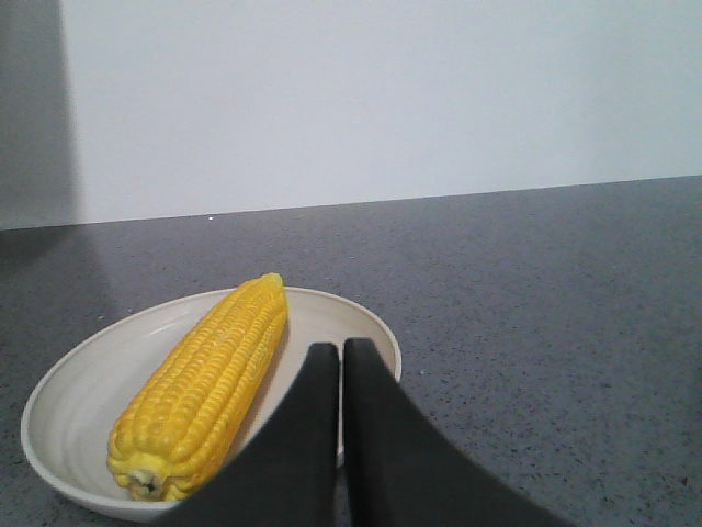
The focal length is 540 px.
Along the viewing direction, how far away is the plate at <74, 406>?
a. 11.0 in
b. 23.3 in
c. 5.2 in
a. 11.0 in
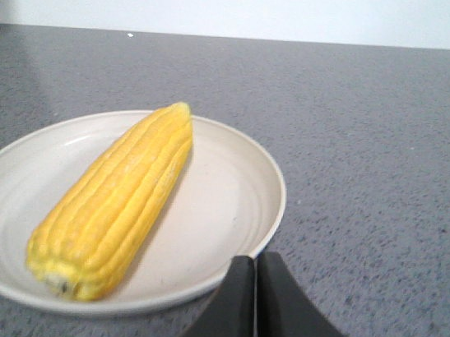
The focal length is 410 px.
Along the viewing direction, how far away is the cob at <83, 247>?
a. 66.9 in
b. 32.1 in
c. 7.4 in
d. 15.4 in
c. 7.4 in
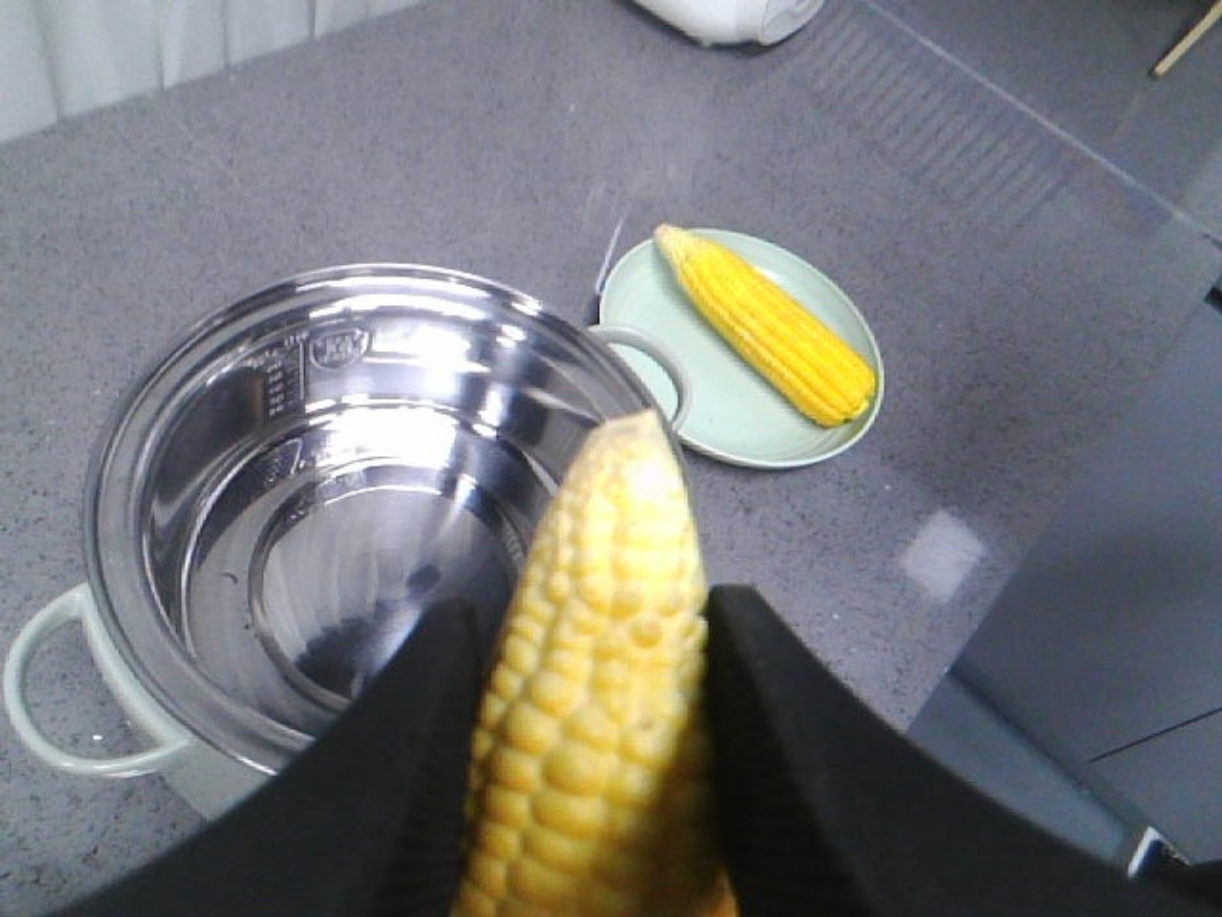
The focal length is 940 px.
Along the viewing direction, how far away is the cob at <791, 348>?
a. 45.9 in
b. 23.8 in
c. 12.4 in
b. 23.8 in
